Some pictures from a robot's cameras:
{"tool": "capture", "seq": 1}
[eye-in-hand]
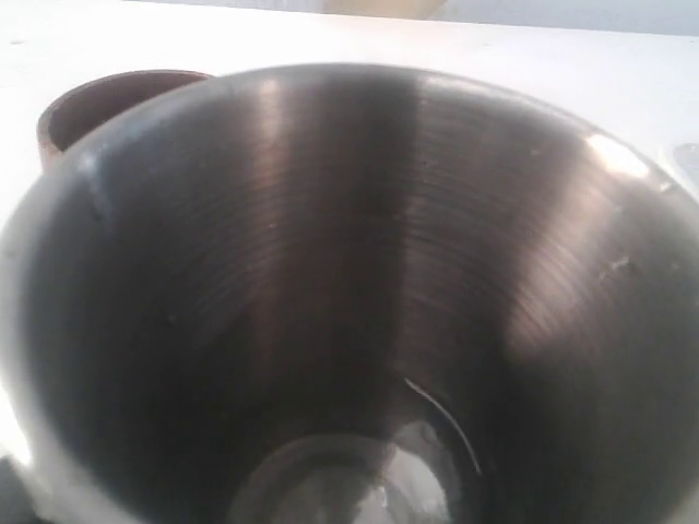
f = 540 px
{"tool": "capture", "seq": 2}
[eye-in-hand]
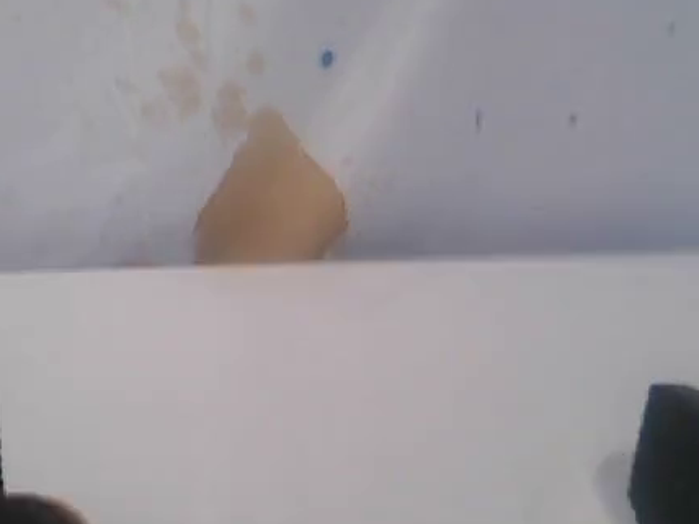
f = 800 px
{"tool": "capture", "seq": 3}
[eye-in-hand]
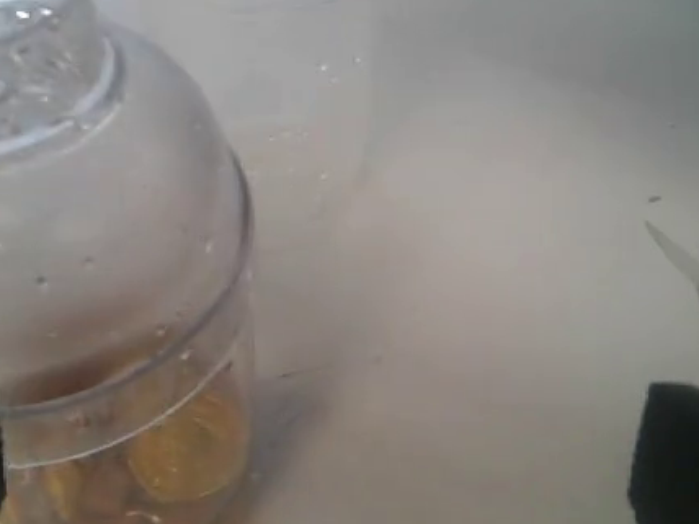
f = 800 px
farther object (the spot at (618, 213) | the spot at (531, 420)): The spot at (618, 213).
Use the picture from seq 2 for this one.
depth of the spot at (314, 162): 23 inches.
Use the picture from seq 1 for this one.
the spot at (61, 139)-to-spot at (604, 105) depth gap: 9 inches.
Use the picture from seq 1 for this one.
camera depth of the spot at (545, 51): 19 inches.
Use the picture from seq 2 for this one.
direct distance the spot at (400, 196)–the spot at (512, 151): 4 inches.
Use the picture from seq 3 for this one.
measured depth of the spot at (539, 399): 12 inches.
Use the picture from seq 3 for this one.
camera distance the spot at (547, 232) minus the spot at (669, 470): 10 inches.
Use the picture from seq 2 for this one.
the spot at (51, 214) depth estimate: 23 inches.
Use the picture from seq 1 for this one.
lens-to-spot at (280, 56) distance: 16 inches.
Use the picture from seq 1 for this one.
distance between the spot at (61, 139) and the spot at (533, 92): 13 inches.
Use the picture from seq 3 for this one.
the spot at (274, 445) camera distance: 12 inches.
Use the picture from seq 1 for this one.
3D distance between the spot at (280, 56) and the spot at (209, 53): 2 inches.
